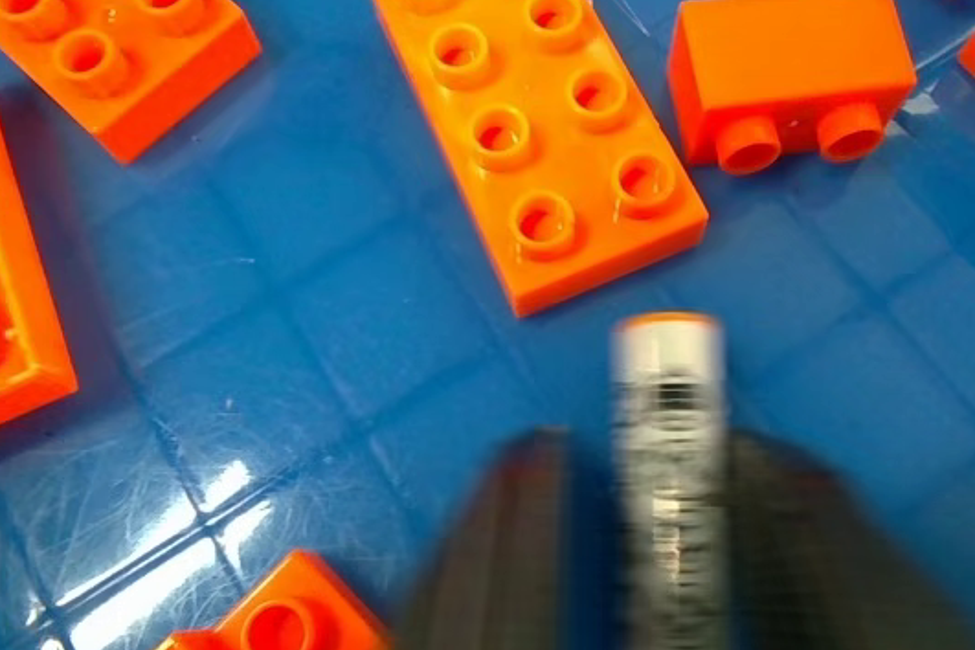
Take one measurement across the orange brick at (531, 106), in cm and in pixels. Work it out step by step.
Real span: about 3.1 cm
Edge pixels: (443, 147), (623, 64)
Apparent span = sqrt((623 - 443)^2 + (147 - 64)^2) = 198 px
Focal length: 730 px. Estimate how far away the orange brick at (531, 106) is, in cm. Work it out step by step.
Depth = focal length * real span / apparent span = 730 * 3.1 / 198 = 11.4 cm
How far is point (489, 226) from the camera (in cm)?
10.9
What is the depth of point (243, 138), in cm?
12.8
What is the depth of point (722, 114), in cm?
10.8
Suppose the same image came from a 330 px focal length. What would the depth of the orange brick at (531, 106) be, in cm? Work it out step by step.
Depth = focal length * real span / apparent span = 330 * 3.1 / 198 = 5.2 cm
